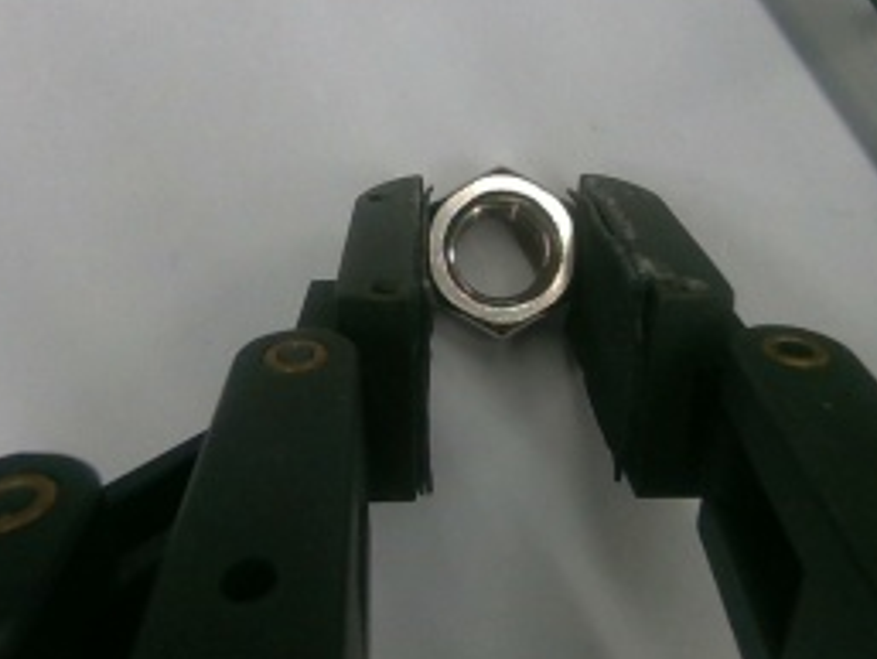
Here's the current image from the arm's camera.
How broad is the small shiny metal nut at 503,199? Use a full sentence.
The real width of the small shiny metal nut at 503,199 is roughly 0.8 inches.
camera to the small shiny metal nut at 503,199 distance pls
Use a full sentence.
Looking through the camera, the small shiny metal nut at 503,199 is about 3.8 inches away.
